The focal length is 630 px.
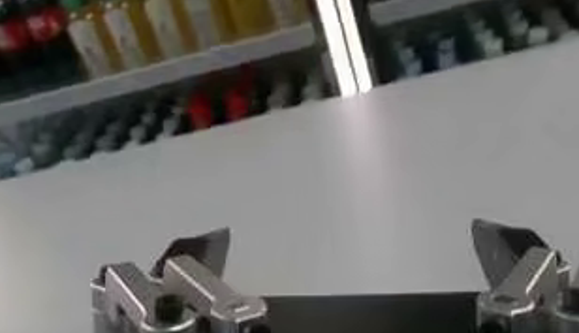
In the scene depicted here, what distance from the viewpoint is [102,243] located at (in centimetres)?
48.0

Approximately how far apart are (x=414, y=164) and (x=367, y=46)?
0.597m

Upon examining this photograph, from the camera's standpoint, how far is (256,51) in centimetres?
110.4

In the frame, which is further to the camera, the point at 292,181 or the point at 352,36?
the point at 352,36

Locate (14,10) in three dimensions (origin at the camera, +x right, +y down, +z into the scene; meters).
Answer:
(-0.492, -0.281, 1.135)

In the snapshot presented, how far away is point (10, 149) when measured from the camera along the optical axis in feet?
4.609

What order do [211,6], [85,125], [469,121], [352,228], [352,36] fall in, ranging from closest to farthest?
[352,228] → [469,121] → [352,36] → [211,6] → [85,125]

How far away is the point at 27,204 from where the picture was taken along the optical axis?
1.910 feet

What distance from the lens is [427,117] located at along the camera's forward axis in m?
0.493

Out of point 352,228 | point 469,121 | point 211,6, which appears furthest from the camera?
point 211,6

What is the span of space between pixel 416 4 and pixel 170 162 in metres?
0.632

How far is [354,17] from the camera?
977 millimetres

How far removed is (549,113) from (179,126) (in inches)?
36.03

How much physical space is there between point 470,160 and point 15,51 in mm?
990

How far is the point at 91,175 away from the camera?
592mm

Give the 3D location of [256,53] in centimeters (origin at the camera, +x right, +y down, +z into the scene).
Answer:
(-5.7, -20.2, 111.0)

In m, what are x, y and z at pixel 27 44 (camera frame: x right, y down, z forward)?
(-0.476, -0.225, 1.157)

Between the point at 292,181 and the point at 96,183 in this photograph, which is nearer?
the point at 292,181

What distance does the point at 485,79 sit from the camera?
51.9 centimetres

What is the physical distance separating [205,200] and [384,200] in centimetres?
14.7

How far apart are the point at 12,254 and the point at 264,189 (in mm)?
206

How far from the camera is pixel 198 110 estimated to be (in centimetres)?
120.9

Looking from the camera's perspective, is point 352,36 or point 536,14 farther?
point 536,14
